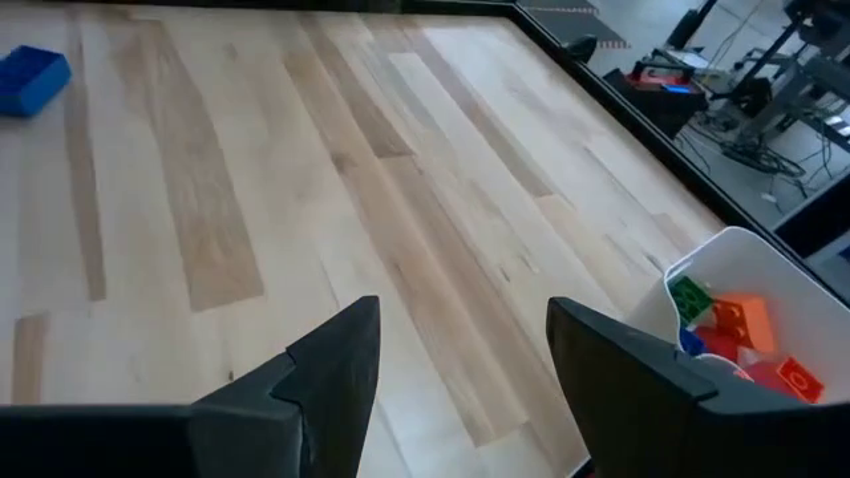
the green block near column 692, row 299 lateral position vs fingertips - 8.2 inches right
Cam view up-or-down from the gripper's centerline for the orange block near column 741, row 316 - down
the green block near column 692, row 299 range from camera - 14.3 inches
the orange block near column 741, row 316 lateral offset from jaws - 9.2 inches right
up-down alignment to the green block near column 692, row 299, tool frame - 4.6 inches down
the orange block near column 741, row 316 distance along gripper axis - 7.9 inches
